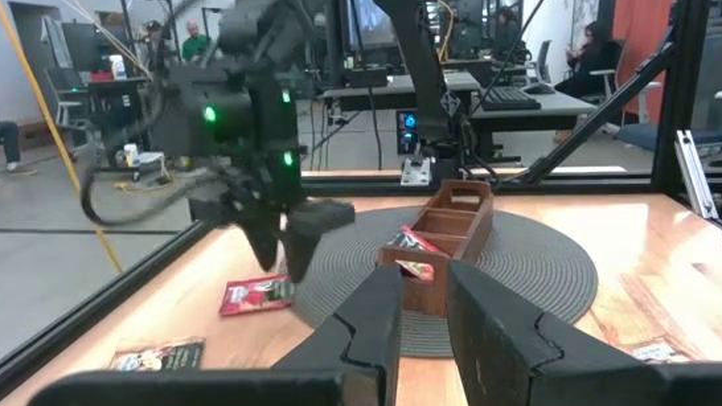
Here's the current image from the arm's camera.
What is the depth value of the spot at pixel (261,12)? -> about 0.38 m
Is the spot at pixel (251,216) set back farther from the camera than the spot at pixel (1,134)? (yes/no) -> no
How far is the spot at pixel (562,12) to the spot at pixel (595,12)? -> about 0.34 m
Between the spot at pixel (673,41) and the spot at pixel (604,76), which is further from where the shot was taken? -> the spot at pixel (604,76)
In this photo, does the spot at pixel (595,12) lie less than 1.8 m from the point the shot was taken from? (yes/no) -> no
